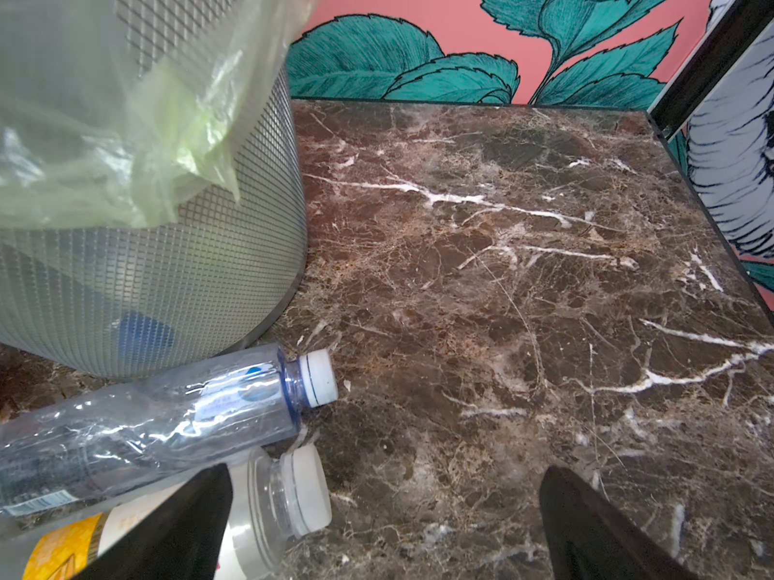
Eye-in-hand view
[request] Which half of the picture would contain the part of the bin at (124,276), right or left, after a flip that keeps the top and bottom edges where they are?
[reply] Right.
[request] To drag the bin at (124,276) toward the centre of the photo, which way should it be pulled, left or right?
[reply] Right.
